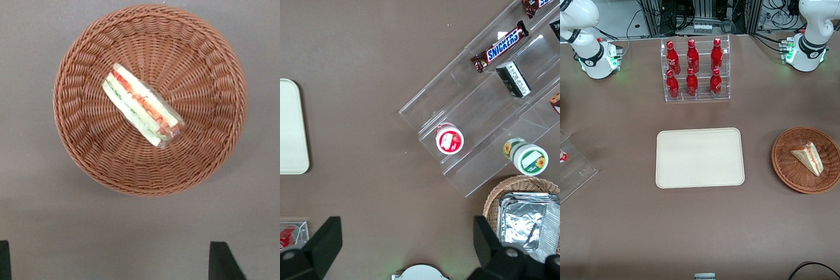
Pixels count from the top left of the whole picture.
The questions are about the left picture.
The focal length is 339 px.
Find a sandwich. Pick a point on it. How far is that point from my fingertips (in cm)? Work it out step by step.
Where the fingertips would meet: at (112, 246), depth: about 16.3 cm
Sandwich: at (142, 104), depth: about 47.1 cm
Ahead = object depth - fingertip depth = 47.1 - 16.3 = 30.8 cm
Right of the fingertips: about 1.9 cm
Down from the fingertips: about -9.9 cm
Total distance = sqrt(ahead^2 + right^2 + down^2) = sqrt(30.8^2 + 1.9^2 + (-9.9)^2) = 32.4 cm
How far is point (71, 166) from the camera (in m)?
0.60
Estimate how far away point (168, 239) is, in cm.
62.9
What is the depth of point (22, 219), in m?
0.63
